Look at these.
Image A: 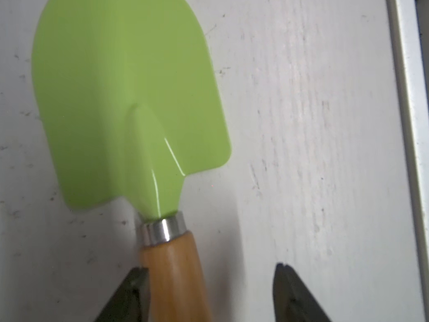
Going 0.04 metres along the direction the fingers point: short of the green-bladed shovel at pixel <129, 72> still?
yes
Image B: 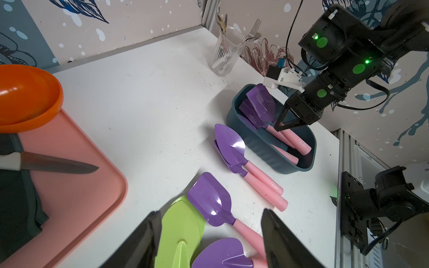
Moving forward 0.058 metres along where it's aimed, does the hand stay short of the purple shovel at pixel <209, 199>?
yes
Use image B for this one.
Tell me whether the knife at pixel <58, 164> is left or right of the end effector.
left
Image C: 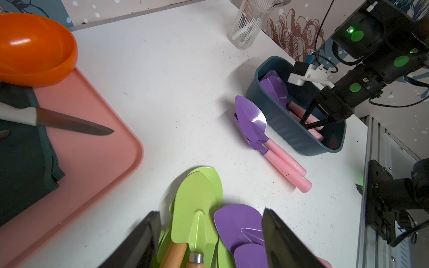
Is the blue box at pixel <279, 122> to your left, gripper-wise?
no
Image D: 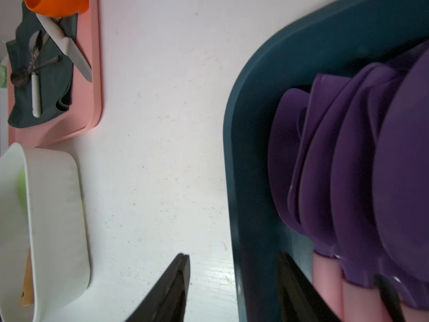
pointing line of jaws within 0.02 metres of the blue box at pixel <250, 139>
no
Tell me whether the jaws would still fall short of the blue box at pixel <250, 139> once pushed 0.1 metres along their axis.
no
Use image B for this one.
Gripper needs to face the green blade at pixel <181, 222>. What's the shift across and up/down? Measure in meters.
0.051 metres to the left and 0.150 metres down
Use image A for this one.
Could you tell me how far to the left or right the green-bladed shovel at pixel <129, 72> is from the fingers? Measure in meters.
0.035 metres to the left
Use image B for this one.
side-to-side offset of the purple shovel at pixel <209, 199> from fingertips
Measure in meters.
0.005 metres to the left
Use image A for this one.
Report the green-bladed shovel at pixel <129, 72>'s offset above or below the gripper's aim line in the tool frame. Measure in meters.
0.052 metres up
